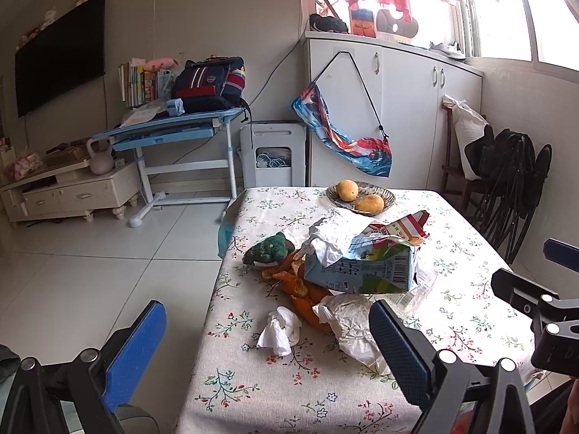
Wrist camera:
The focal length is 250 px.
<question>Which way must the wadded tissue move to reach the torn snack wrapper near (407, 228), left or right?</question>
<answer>right</answer>
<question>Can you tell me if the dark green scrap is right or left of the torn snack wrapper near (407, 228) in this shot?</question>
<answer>left</answer>
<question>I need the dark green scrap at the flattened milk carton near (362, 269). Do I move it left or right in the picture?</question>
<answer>right</answer>
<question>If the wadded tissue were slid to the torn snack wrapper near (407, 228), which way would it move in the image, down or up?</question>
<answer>up</answer>
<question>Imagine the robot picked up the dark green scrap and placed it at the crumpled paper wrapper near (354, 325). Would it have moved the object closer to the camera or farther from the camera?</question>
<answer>closer</answer>
